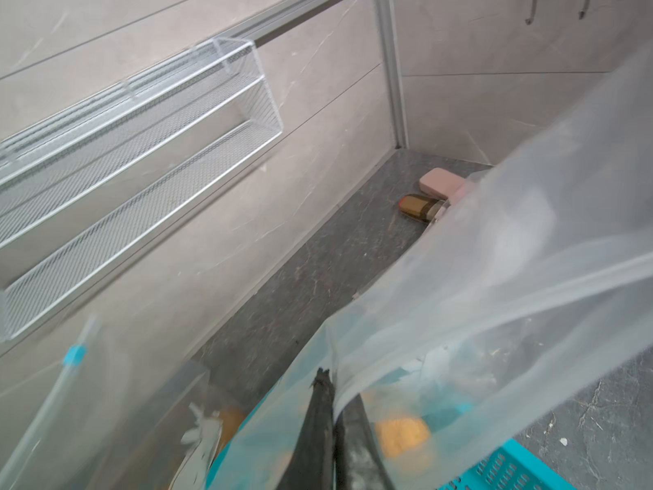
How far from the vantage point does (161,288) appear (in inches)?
21.15

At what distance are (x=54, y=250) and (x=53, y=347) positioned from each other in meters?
0.160

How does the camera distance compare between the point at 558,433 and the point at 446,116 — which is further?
the point at 446,116

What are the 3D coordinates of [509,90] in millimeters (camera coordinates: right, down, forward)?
(410, -323, 583)

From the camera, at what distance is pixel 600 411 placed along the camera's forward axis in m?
0.335

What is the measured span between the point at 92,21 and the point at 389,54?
62.9cm

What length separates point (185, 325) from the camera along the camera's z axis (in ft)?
1.950

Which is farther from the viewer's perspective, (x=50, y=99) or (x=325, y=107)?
(x=325, y=107)

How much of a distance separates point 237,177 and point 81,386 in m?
0.403

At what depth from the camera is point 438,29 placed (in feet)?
1.990

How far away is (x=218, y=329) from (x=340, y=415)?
1.982ft

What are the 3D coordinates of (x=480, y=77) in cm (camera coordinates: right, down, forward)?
(35.8, -36.4, 60.9)

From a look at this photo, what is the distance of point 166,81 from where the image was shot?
0.409m

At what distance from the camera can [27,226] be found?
0.303 metres

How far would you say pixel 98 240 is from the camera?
1.324 ft

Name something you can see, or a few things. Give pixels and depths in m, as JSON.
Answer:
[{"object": "pink rounded block", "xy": [440, 182], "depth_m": 0.650}]

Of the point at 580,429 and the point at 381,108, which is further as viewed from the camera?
the point at 381,108

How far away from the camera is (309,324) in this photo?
54.7 centimetres
